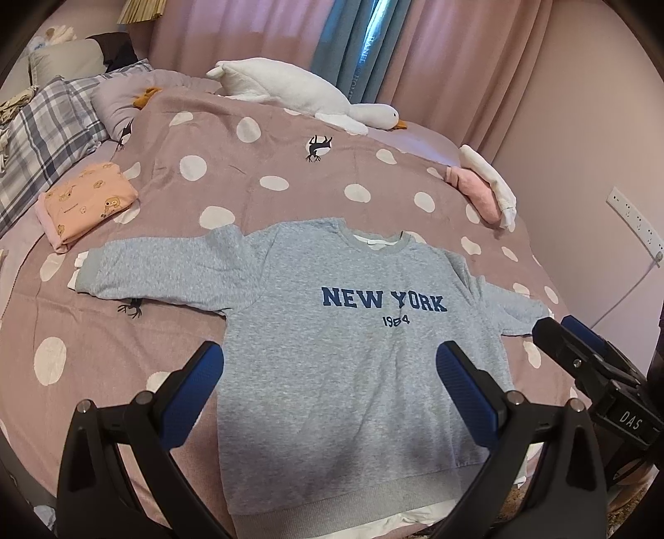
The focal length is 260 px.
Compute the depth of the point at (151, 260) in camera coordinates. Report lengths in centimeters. ~29.9 centimeters.
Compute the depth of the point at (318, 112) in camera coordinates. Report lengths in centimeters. ~70.8 centimeters.
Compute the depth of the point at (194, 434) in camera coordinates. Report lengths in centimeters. ~18.1 centimeters.
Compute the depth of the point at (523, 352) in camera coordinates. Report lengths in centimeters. ~37.4 centimeters.
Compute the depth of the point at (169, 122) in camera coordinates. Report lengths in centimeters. ~46.7 centimeters.
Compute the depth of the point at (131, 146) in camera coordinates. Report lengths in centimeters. ~45.7 centimeters.
